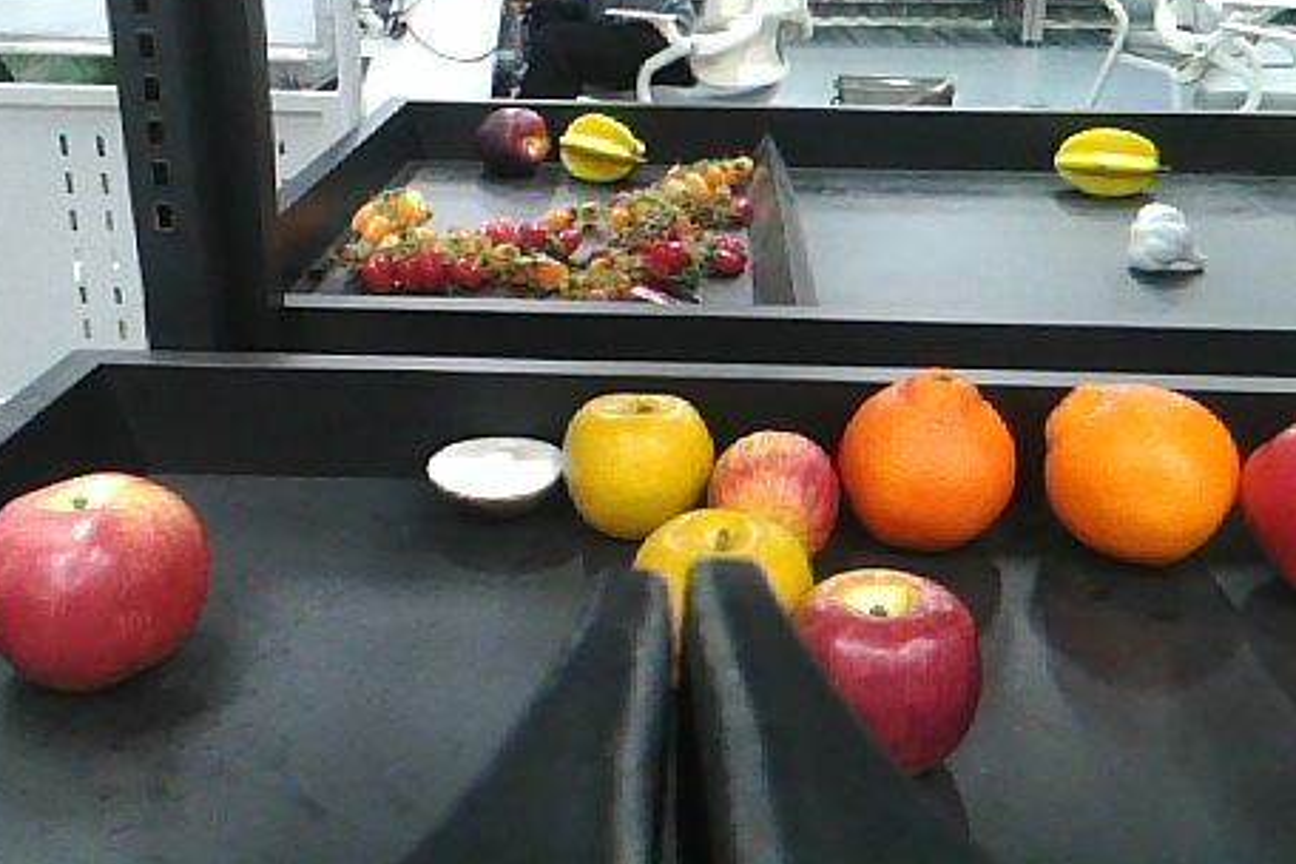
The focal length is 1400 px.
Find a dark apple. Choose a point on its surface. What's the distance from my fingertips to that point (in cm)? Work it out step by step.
Where the fingertips would meet: pixel (677, 670), depth ≈ 12.0 cm
Dark apple: pixel (893, 638), depth ≈ 55.9 cm
Ahead = object depth - fingertip depth = 55.9 - 12.0 = 43.9 cm
Right of the fingertips ≈ 8.7 cm
Down from the fingertips ≈ 9.6 cm
Straight-line distance = √(ahead² + right² + down²) = √(43.9² + 8.7² + 9.6²) = 45.8 cm
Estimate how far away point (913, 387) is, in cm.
75.3
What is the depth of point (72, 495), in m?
0.62
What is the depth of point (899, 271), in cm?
126.0
